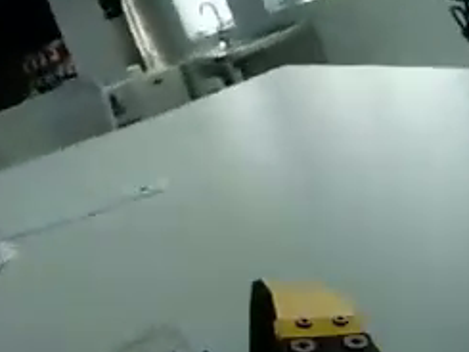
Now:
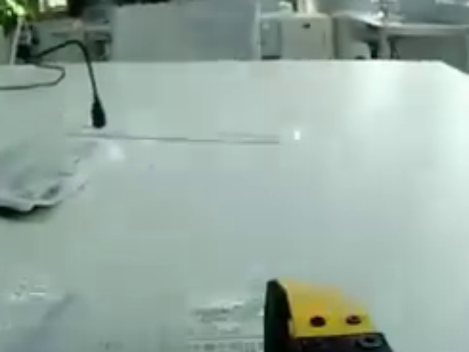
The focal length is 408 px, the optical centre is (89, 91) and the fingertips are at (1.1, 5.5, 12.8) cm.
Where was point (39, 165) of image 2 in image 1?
out of view
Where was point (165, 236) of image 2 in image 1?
[74, 302]
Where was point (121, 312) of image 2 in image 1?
out of view
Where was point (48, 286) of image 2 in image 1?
out of view
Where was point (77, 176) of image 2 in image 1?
out of view
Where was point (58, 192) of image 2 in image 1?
out of view
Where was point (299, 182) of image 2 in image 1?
[185, 216]
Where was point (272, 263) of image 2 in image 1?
[181, 289]
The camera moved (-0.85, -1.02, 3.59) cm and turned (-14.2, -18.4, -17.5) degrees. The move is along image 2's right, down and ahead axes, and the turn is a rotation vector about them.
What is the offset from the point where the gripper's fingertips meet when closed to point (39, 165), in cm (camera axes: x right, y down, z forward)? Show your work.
Same point in image 1: out of view, so can't triangulate
Depth by eye ≈ 38.8 cm
Right of the camera ≈ -4.9 cm
Down from the camera ≈ 7.2 cm
From the fingertips = (right, down, depth) - fingertips = (-4.9, 7.2, 38.8) - (1.1, 5.5, 12.8) = (-6.0, 1.7, 26.0) cm
If I closed now, would that point be between the fingertips? no
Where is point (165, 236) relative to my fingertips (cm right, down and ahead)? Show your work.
Same point in image 1: (74, 302)
Lens distortion: too large to triangulate
Depth by eye ≈ 27.6 cm
Right of the camera ≈ 5.4 cm
Down from the camera ≈ 10.4 cm
From the fingertips = (right, down, depth) - fingertips = (5.4, 10.4, 27.6) - (1.1, 5.5, 12.8) = (4.3, 4.9, 14.8) cm
If I closed now, would that point be between the fingertips? no
